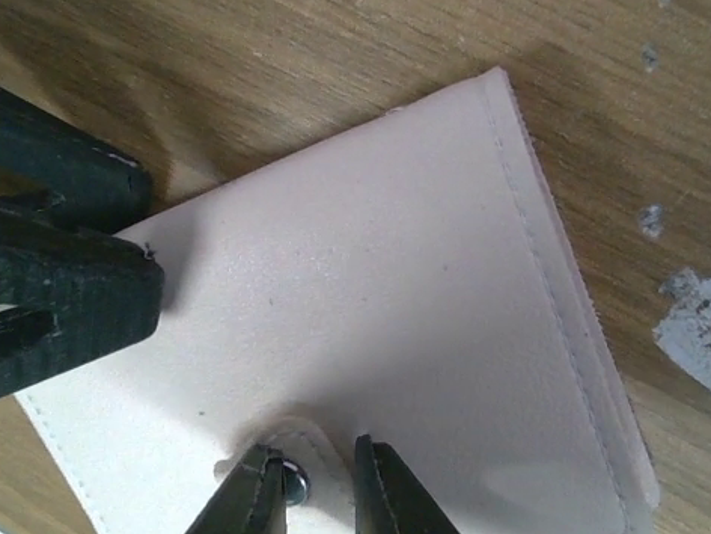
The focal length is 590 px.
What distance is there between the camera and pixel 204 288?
9.6 centimetres

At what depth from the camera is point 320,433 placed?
9.7cm

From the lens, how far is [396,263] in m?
0.087

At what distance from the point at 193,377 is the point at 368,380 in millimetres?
31

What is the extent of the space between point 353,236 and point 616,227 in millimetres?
41

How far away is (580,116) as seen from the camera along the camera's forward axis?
3.50 inches

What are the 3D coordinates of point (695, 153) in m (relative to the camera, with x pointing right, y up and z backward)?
(0.049, 0.016, -0.087)

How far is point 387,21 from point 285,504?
0.255 ft

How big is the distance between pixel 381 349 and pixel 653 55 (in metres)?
0.056

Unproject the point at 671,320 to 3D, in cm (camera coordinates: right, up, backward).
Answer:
(5.0, -0.8, -9.5)

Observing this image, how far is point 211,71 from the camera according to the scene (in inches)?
3.91

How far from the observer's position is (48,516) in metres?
0.147

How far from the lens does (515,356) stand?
0.086 metres

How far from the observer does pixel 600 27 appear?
0.085 m

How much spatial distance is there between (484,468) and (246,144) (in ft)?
0.216

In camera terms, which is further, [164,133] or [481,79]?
[164,133]

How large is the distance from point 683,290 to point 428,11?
0.189 feet

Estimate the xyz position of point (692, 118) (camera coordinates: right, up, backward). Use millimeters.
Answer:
(47, 21, -86)

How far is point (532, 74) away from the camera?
8.9 cm
